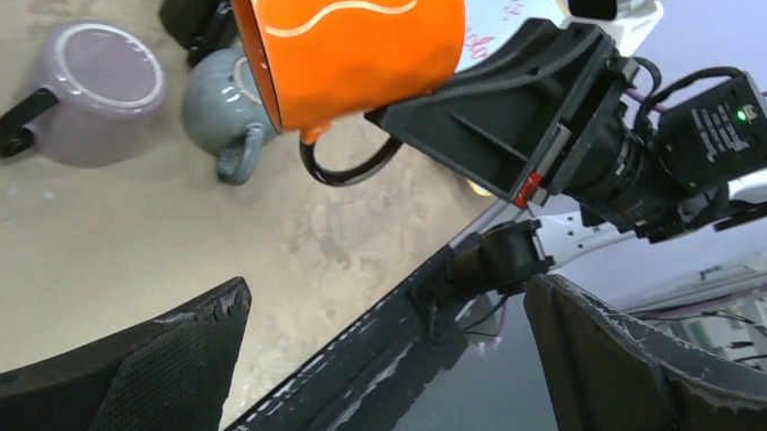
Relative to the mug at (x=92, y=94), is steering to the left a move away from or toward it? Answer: toward
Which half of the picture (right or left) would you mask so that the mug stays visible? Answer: right
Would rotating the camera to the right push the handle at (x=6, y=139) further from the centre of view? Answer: yes
